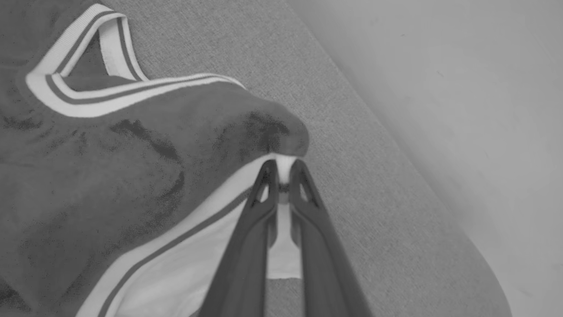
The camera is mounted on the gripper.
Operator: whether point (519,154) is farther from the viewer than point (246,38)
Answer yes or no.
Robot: yes
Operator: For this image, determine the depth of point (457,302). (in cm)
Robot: 29.7
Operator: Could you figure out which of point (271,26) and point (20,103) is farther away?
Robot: point (271,26)
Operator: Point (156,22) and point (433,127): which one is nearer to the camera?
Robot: point (156,22)
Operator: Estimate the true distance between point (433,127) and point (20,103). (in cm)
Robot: 46.9
